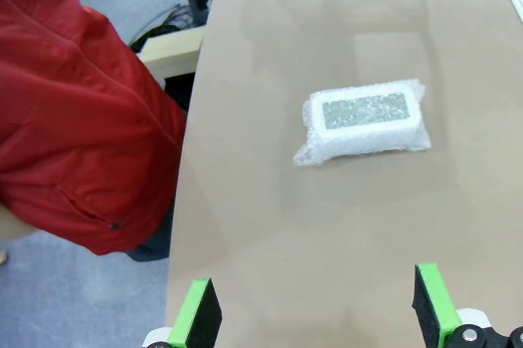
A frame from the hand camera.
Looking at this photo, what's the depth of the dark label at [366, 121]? Approximately 446 mm.
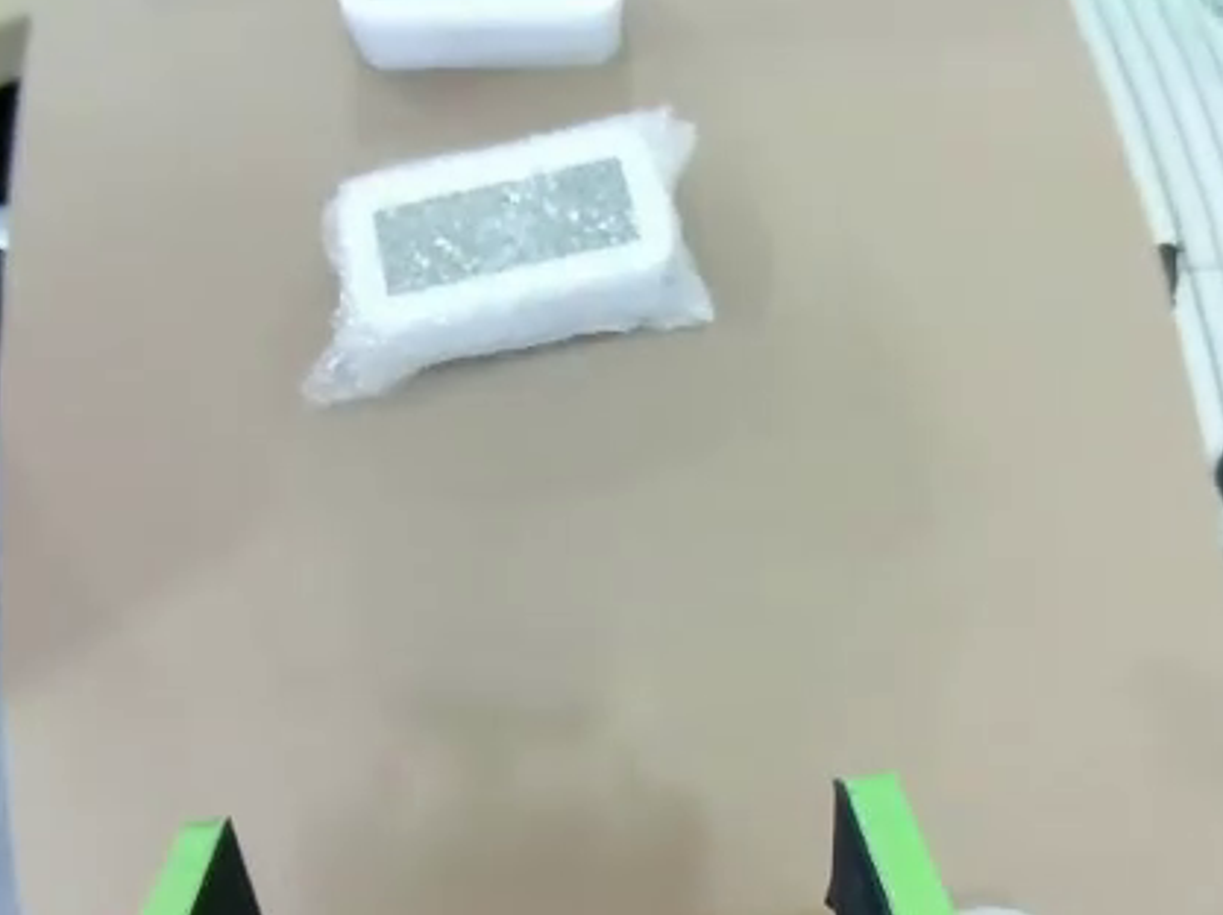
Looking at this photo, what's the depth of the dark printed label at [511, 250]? Approximately 431 mm.
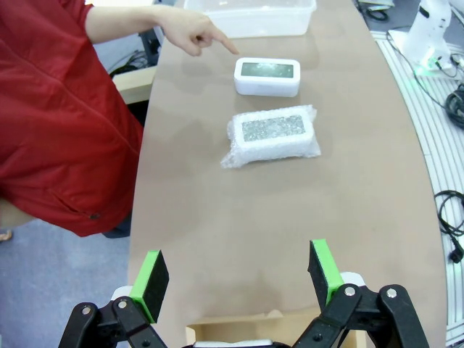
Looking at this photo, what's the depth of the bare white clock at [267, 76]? Approximately 510 mm.
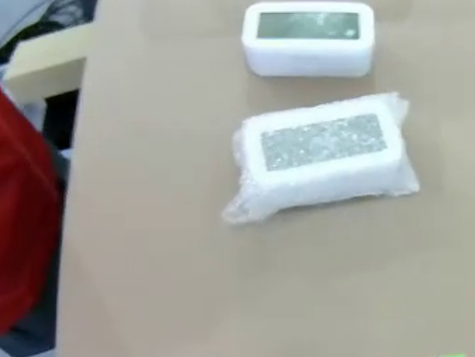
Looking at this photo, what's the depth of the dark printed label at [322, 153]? Approximately 444 mm.
